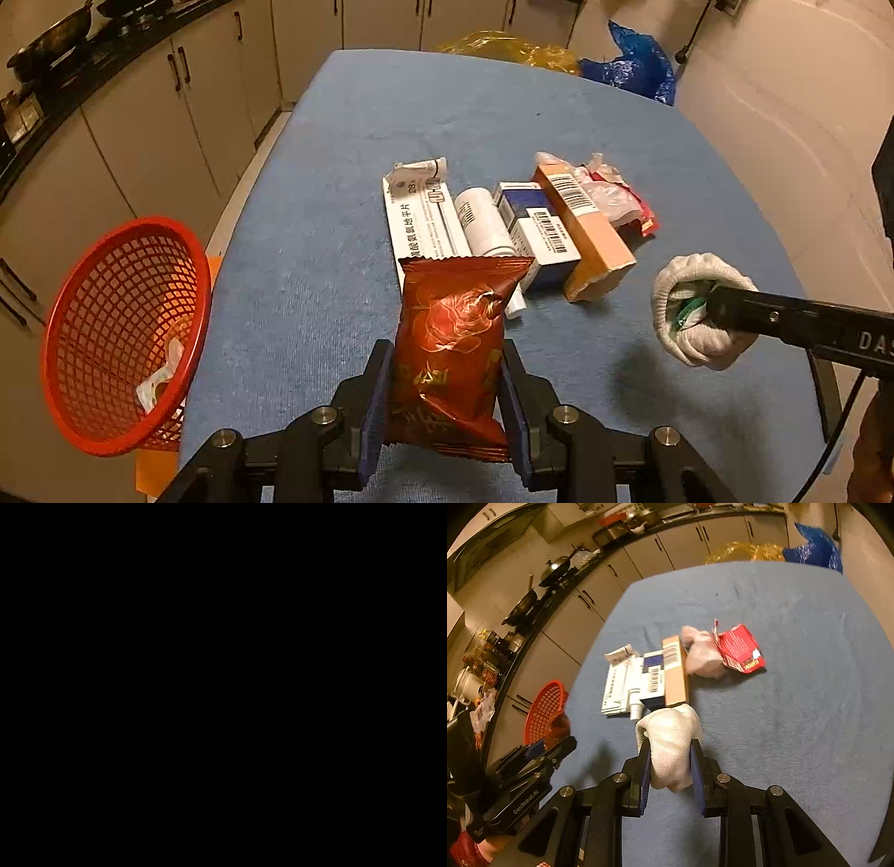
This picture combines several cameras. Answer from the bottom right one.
### does the balled white knitted glove at (x=672, y=729) sit closer to the lens than the point at (x=541, y=628) does
(Y/N)
Y

### how far away is the point at (x=541, y=769) from the camera in this shot
Answer in inches.
4.8 inches

### Tell me the distance from the viewpoint to the point at (x=615, y=724). Answer in inches.
10.4 inches

### distance from camera to the red wrapper at (x=741, y=648) in inches?
9.2 inches

### Looking at this photo, what's the depth of the point at (x=519, y=717) in inches?
25.5 inches

### How far does the point at (x=695, y=587) lie from the point of view of this shot in inches?
15.0 inches

### What depth would a depth sensor at the camera report for the point at (x=795, y=702) in inches?
7.2 inches

